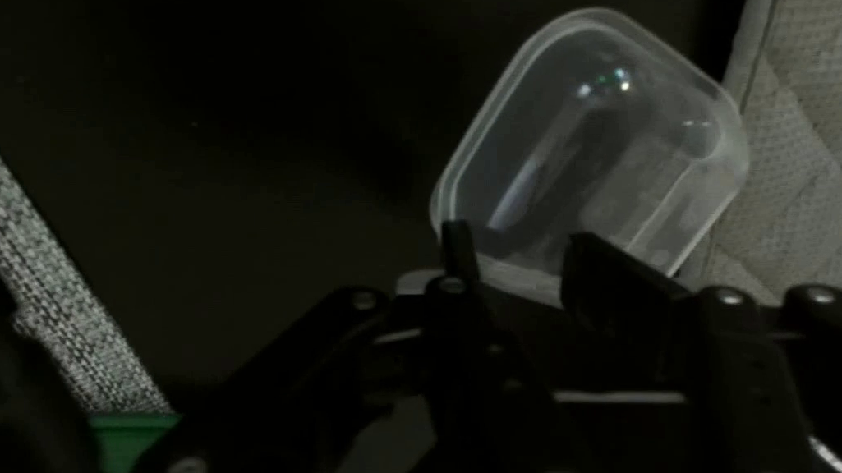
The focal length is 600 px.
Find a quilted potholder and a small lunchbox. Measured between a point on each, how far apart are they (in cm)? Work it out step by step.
Quilted potholder: pixel (803, 169), depth ≈ 22.8 cm
Small lunchbox: pixel (586, 148), depth ≈ 18.2 cm
Gap across the image ≈ 9.5 cm
Depth gap = 22.8 - 18.2 = 4.6 cm
Total distance = sqrt(gap across the image^2 + depth gap^2) = sqrt(9.5^2 + 4.6^2) = 10.6 cm
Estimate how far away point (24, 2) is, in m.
0.124
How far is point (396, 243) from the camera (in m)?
0.190
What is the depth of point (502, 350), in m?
0.098
